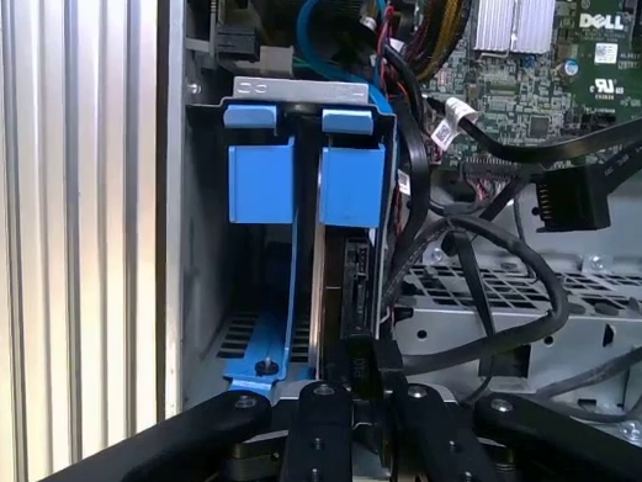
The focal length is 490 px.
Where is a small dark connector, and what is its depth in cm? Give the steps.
Location: (572, 194)
Opposite edges: (569, 168), (576, 229)
Span in the image = √((576 − 569)² + (229 − 168)²) = 61 px
Actual span ≈ 1.3 cm
Depth = focal length × actual span ÷ span in the image = 490 × 1.3 ÷ 61 = 10.4 cm
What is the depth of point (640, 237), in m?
0.317
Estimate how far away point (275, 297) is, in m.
0.293
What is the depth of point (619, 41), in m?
0.287
